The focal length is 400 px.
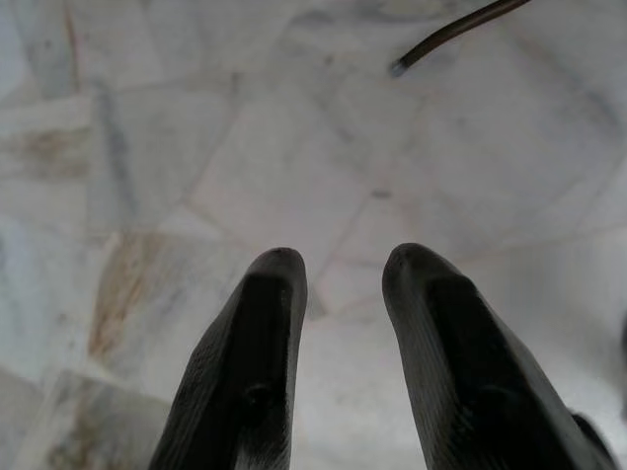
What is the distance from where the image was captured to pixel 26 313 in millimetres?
892

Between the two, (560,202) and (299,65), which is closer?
(560,202)

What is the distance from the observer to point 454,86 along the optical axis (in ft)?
2.513

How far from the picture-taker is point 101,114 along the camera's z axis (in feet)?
2.892

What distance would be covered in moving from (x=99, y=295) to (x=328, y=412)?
533 millimetres

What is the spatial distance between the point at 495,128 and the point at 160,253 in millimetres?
697

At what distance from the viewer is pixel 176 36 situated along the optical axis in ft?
2.820

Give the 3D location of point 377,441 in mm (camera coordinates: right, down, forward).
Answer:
(107, 344, 667)

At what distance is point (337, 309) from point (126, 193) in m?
0.508

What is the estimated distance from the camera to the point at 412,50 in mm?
742

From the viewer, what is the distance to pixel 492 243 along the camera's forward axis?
0.665m

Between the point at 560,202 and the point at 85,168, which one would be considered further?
the point at 85,168

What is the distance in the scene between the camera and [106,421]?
32.62 inches

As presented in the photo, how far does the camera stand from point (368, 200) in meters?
0.745

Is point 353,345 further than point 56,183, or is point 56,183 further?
point 56,183

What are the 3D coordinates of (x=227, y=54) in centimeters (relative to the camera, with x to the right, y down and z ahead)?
(-17.8, -37.4, 83.5)

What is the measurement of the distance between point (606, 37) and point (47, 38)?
1.190 meters

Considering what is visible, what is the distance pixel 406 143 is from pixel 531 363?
2.404 feet

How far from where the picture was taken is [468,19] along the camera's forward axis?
68.9cm

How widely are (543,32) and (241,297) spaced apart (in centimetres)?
93.0

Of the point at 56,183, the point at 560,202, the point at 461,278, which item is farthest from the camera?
the point at 56,183

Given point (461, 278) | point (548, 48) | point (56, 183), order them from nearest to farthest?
point (461, 278)
point (548, 48)
point (56, 183)

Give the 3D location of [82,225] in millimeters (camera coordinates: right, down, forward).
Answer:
(-499, -20, 870)
